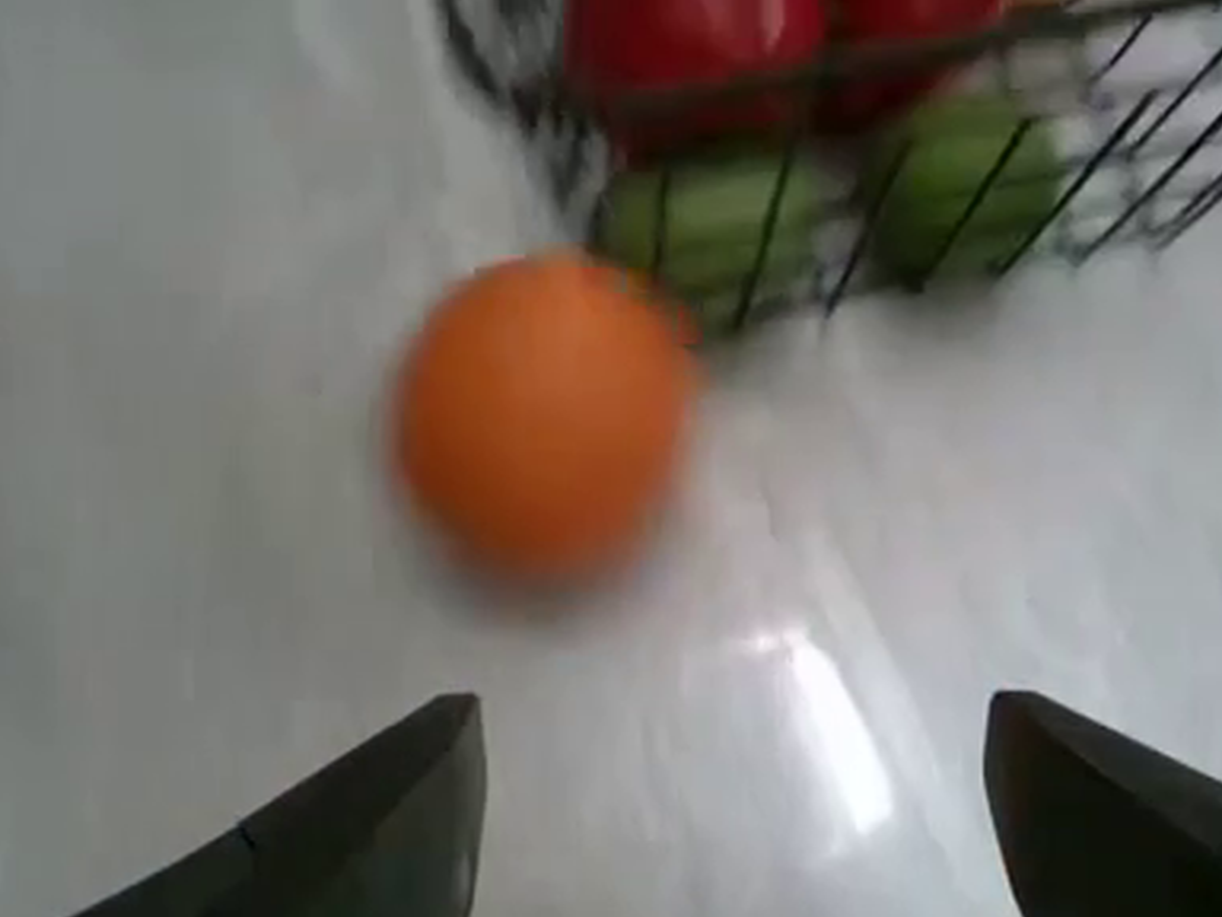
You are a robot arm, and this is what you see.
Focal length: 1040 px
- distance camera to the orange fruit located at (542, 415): 0.214 m
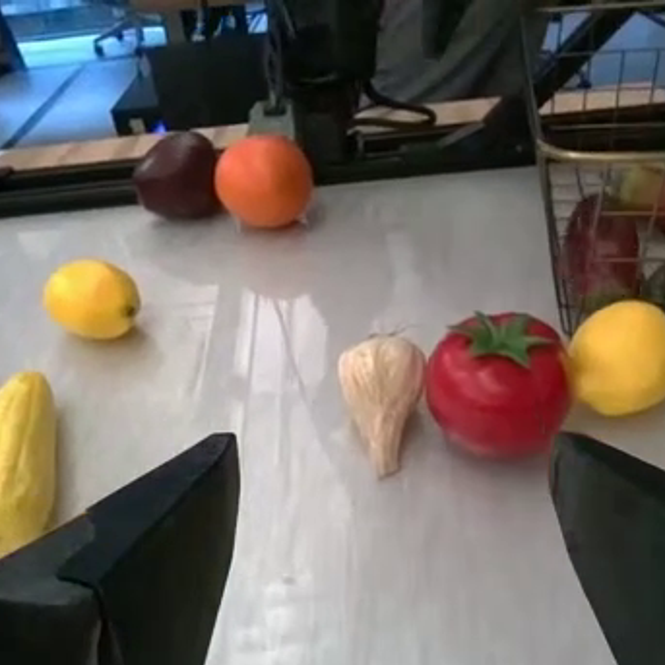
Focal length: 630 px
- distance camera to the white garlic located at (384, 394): 0.307 m
